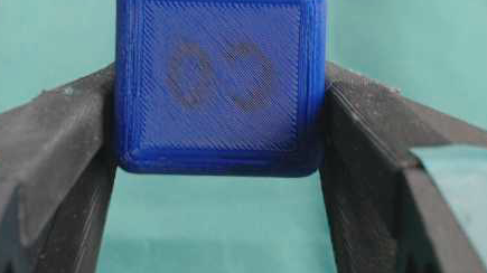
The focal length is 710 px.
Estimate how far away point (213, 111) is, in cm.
15.4
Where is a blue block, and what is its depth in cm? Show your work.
Location: (186, 110)
Opposite edges: (117, 72), (324, 77)
Apparent size = sqrt((324 - 117)^2 + (77 - 72)^2) = 207 px
True size: about 4.4 cm
Distance = focal length * true size / apparent size = 710 * 4.4 / 207 = 15.1 cm
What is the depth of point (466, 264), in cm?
8.9
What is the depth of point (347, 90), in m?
0.142
